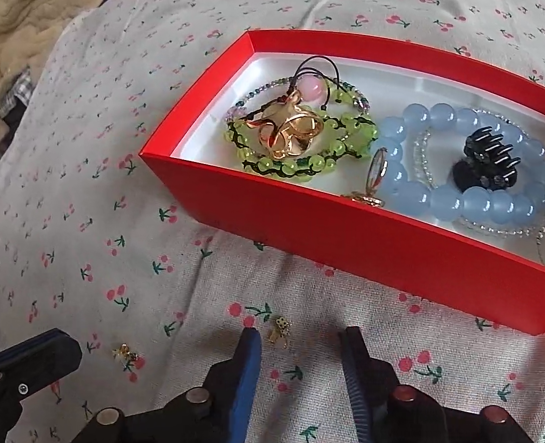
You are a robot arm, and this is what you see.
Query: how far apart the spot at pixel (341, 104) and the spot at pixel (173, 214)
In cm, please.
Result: Approx. 10.3 cm.
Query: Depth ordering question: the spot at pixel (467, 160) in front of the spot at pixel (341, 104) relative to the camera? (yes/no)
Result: Yes.
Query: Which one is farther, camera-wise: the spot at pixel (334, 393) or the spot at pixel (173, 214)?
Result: The spot at pixel (173, 214).
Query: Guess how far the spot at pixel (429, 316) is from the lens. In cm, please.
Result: Approx. 11.0 cm.
